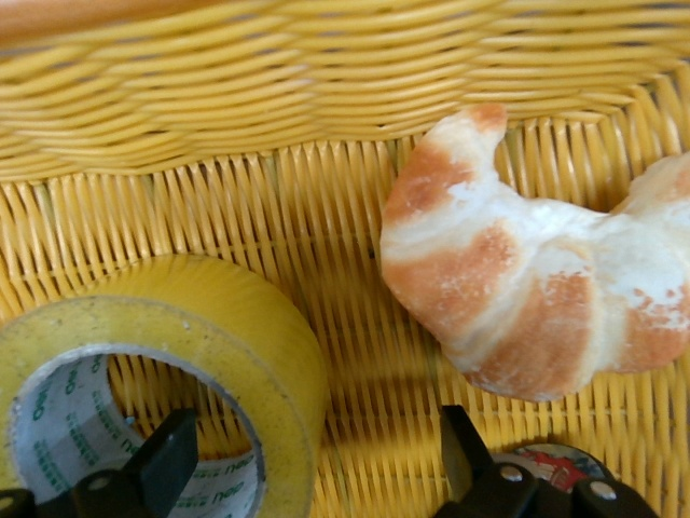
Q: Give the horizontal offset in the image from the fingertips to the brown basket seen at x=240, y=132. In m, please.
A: 0.023 m left to line up with the brown basket seen at x=240, y=132.
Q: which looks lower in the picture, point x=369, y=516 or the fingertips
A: Point x=369, y=516 is lower in the picture.
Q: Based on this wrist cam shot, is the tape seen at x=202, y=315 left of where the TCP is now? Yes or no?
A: yes
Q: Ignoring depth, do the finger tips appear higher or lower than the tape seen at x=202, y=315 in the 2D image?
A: In the 2D image, the finger tips appear lower than the tape seen at x=202, y=315.
